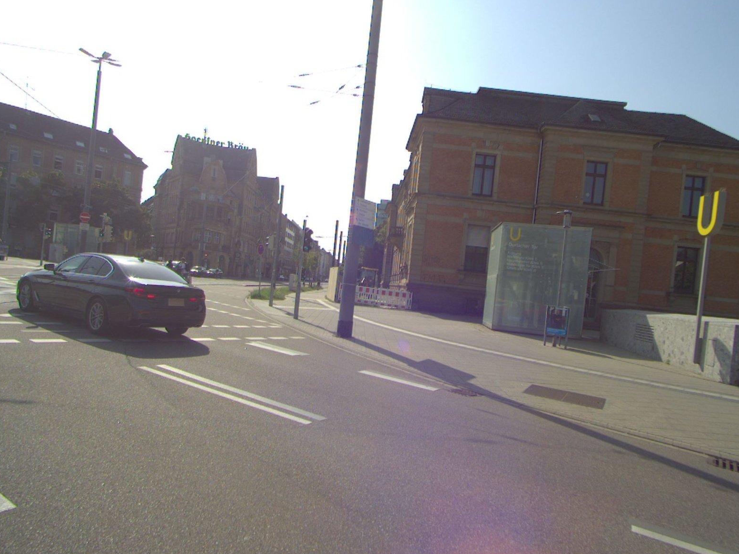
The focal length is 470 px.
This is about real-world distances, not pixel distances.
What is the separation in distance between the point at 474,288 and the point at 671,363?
14.5m

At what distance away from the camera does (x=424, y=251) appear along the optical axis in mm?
27560

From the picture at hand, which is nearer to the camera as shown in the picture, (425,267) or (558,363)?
(558,363)

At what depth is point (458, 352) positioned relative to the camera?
12.1 meters

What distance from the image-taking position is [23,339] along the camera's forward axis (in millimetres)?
7254

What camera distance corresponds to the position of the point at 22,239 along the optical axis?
6304 cm

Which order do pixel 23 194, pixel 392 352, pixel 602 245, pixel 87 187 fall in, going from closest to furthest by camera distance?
1. pixel 392 352
2. pixel 602 245
3. pixel 23 194
4. pixel 87 187

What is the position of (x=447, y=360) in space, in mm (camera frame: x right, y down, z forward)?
(1784, 1842, 10782)

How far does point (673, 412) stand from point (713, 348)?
495cm

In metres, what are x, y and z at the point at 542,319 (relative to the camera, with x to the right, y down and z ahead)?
(6.80, 1.62, 18.60)

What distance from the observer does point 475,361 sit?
1083 centimetres

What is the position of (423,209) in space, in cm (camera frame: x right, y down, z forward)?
(316, -377, 2752)

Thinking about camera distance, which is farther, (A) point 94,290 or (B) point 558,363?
(B) point 558,363

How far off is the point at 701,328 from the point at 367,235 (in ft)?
29.1

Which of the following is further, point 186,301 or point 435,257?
point 435,257

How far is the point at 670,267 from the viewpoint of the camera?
1097 inches

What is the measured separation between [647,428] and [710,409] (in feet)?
7.67

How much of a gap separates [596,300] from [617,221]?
4.45 m

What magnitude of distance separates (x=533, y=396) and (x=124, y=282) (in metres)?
7.42

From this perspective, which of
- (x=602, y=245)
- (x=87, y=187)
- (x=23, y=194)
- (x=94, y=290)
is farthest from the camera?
(x=87, y=187)

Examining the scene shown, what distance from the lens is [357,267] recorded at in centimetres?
1313

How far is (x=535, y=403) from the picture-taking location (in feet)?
25.2

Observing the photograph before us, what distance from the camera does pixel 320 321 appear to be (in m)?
16.7
